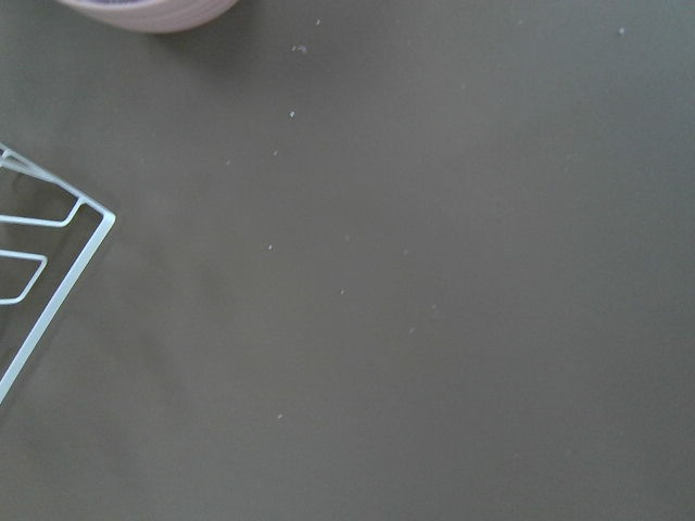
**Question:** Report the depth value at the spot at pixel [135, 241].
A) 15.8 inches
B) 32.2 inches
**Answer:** A

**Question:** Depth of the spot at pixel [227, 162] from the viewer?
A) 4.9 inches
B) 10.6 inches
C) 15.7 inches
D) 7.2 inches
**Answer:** C

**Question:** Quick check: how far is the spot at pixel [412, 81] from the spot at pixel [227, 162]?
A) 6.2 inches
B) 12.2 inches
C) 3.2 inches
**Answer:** A

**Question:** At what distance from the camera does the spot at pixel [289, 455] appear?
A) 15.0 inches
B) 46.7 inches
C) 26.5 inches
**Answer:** A

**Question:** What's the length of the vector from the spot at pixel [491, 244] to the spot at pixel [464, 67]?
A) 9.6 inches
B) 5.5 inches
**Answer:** B

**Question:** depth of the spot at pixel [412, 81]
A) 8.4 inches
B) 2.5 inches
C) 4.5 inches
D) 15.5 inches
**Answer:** D

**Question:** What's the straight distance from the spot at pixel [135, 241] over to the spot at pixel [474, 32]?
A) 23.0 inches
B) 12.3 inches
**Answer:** B

